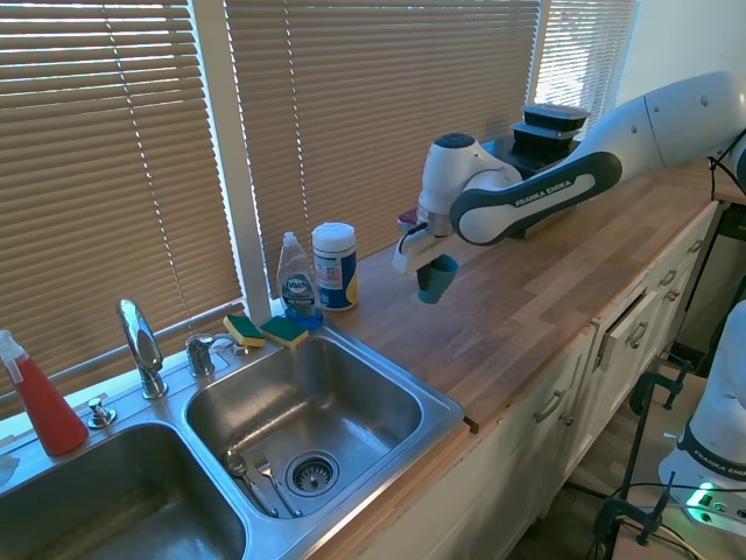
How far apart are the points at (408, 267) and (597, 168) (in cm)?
37.5
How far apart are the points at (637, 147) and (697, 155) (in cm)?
8.1
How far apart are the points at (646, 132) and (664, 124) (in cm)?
2.4
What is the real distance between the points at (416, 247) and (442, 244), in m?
0.089
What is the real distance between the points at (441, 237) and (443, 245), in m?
0.050
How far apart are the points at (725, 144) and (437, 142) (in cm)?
40.9
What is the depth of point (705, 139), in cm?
61.5
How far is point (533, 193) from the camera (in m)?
0.701
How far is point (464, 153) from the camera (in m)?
0.792
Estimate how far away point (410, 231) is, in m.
0.874
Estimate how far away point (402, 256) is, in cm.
89.5
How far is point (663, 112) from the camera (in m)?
0.623
